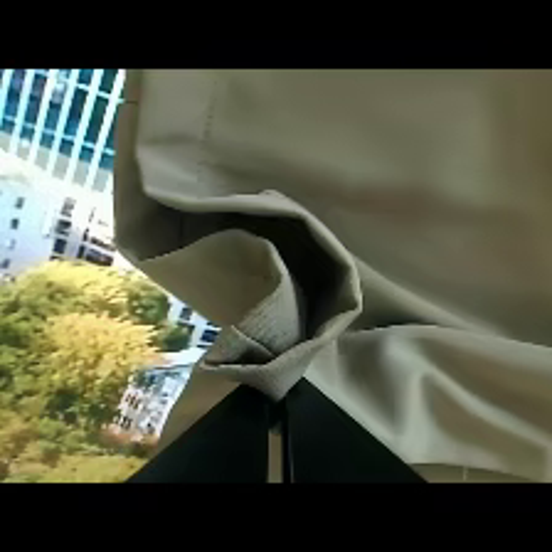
point (422,129) camera range	18.2 centimeters
point (420,134) depth estimate	18.2 centimeters
